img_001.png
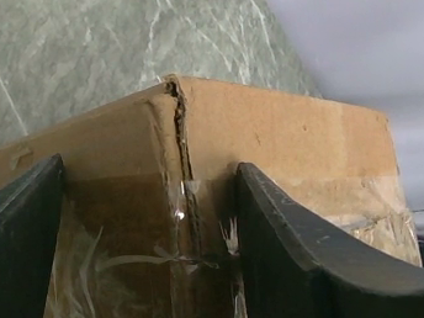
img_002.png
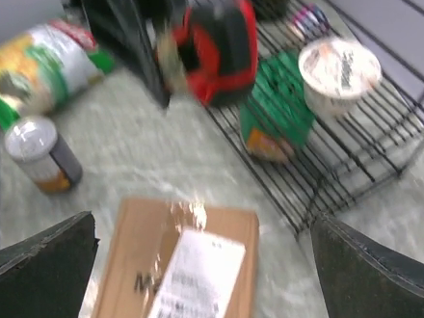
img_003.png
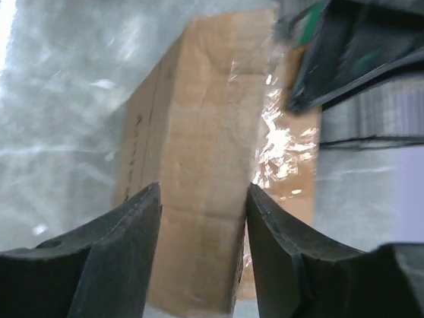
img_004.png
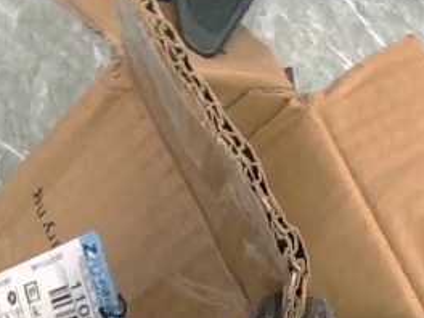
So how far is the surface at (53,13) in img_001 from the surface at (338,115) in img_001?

about 25.6 cm

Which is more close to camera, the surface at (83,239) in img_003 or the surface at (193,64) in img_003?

the surface at (83,239) in img_003

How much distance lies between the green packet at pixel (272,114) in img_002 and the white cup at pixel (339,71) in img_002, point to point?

about 10.1 cm

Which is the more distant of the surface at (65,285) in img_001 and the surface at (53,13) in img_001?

the surface at (53,13) in img_001

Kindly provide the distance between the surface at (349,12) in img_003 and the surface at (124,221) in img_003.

about 18.8 cm

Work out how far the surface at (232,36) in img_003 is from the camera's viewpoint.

about 15.9 cm

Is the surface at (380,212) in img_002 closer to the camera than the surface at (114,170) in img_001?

no

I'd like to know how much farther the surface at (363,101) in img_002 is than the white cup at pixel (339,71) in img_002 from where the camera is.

about 22.1 cm

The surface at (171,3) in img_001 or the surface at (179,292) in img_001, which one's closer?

the surface at (179,292) in img_001

